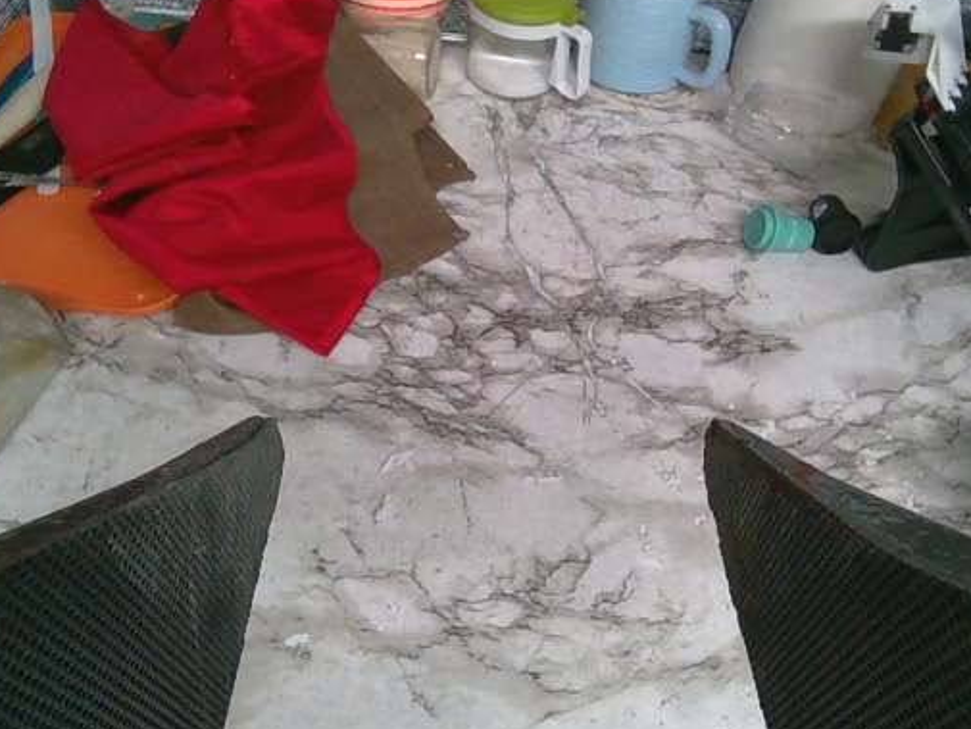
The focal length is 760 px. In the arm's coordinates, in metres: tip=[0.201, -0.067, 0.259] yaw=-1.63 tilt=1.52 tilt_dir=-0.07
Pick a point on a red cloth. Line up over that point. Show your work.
Red cloth: at (222, 147)
Going straight down, the gripper lands at: (430, 704)
Error right in the image ≈ -0.153 m
Error up in the image ≈ 0.319 m
Image right, in the arm's axes = (cos(yaw), sin(yaw)) = (cos(-1.63), sin(-1.63)) = (-0.059, -0.998)
Image up, in the arm's axes = (-sin(yaw), cos(yaw)) = (0.998, -0.059)
Move = error right · image right + error up · image up = -0.153 · (-0.059, -0.998) + 0.319 · (0.998, -0.059) = (0.327, 0.134) m
Target = tip + move = (0.201, -0.067) + (0.327, 0.134) = (0.528, 0.067) m
Distance to move = √(0.327² + 0.134²) = 0.353 m
Lined up to begin with (within 0.02 m)? 0.353 ≥ 0.02, so no
